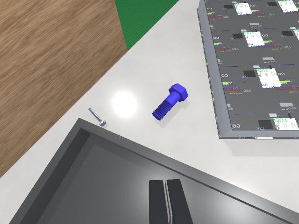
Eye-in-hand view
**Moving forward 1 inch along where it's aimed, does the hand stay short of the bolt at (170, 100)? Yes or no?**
yes

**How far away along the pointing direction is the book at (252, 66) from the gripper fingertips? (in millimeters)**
58 millimeters

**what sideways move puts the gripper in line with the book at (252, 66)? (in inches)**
right by 3.5 inches

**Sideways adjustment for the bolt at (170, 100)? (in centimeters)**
right by 1.2 centimeters

